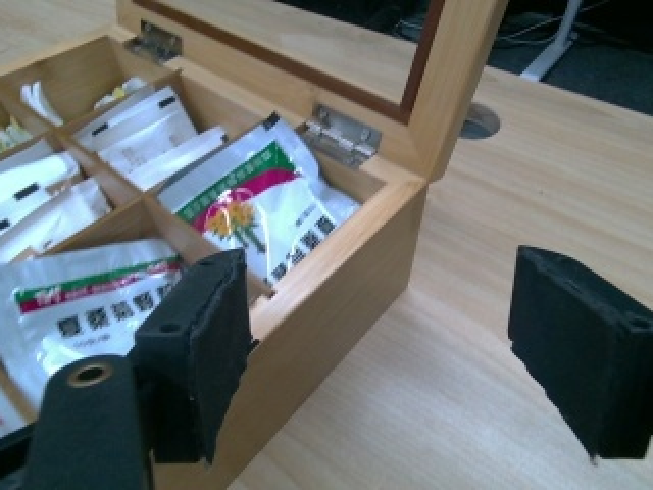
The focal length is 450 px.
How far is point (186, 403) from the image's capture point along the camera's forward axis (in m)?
0.068

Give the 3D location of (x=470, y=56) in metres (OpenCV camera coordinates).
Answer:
(0.051, -0.066, 0.153)

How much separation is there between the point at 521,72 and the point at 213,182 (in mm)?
1732

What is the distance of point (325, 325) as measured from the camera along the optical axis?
0.557ft

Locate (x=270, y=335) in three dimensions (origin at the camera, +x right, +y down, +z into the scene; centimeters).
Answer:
(-1.7, 2.8, 13.8)

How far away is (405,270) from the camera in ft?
0.709

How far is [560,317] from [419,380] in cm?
13.2

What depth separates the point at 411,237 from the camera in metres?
0.198

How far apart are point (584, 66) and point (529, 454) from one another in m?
1.881

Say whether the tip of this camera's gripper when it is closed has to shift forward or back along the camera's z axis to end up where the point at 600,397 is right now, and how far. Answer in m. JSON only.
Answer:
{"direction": "back", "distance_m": 0.043}

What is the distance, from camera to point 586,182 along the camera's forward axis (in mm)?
284

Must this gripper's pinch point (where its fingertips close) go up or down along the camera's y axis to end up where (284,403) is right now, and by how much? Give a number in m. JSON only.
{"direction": "down", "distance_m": 0.057}

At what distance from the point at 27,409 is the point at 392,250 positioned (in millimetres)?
134

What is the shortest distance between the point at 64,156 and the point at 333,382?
161 mm

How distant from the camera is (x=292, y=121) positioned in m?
0.206

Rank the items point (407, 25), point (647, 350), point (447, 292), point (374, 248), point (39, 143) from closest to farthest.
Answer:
point (647, 350) < point (374, 248) < point (39, 143) < point (447, 292) < point (407, 25)

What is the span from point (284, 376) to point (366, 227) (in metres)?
0.063

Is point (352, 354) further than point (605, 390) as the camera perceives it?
Yes

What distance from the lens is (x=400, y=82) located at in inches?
14.44

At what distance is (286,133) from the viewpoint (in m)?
0.200

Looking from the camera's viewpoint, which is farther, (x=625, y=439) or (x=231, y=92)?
(x=231, y=92)

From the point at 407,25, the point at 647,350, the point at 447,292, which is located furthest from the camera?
the point at 407,25

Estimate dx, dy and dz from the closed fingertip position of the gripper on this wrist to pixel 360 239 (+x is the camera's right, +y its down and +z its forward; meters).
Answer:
(-0.001, -0.008, 0.047)

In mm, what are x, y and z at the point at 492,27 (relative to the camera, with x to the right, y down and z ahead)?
(58, -75, 151)

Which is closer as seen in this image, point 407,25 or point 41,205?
point 41,205

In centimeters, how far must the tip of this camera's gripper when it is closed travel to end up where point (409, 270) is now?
11.4

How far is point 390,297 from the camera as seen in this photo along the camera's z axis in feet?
0.722
